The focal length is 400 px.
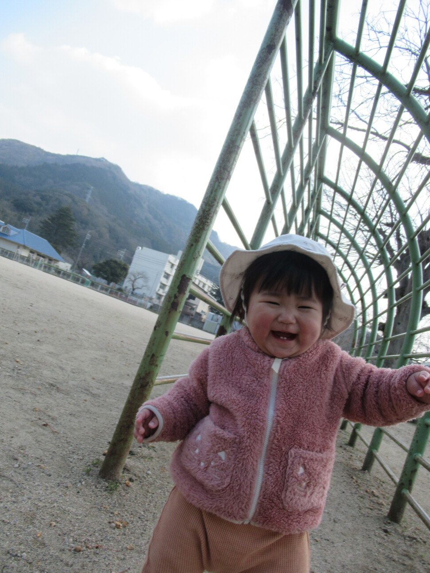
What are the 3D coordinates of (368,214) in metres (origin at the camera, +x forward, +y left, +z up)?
(4.03, -1.56, 0.73)

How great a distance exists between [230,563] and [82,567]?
1.53 ft

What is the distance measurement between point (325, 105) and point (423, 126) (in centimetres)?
136

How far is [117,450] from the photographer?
5.36ft

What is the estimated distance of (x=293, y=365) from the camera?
113 centimetres

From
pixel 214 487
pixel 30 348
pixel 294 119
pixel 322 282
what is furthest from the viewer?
pixel 30 348

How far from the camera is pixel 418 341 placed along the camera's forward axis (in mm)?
3179

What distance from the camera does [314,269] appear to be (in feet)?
3.94

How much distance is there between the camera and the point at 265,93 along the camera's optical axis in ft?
5.89

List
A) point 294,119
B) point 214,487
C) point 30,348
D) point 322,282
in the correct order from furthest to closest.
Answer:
1. point 30,348
2. point 294,119
3. point 322,282
4. point 214,487

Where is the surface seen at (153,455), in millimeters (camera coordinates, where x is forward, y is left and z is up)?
(2108, 329, -903)

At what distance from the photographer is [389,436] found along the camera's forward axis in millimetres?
2615

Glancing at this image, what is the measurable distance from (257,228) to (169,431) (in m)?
1.71

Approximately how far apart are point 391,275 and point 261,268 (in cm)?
246

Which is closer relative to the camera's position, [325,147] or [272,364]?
[272,364]

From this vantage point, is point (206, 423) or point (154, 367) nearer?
point (206, 423)

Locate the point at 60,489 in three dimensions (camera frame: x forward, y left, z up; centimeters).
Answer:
(148, 58, -76)

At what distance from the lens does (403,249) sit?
2.61 meters

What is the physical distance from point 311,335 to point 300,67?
1560 mm

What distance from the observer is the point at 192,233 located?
1616 millimetres

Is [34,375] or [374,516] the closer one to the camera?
[374,516]

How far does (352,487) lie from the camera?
103 inches

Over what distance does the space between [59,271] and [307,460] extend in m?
37.1
